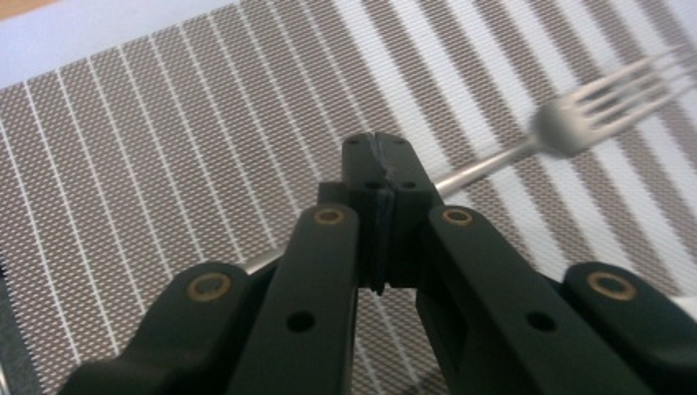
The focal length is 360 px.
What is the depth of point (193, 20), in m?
0.148
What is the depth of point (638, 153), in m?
0.144
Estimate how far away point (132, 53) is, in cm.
14.4
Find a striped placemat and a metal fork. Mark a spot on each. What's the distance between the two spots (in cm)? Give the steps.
Striped placemat: at (155, 140), depth: about 13.7 cm
Metal fork: at (594, 116), depth: about 14.6 cm
Offset in the image plane: about 17.6 cm
Depth offset = 14.6 - 13.7 = 0.9 cm
Total distance = sqrt(offset in the image plane^2 + depth offset^2) = sqrt(17.6^2 + 0.9^2) = 17.6 cm
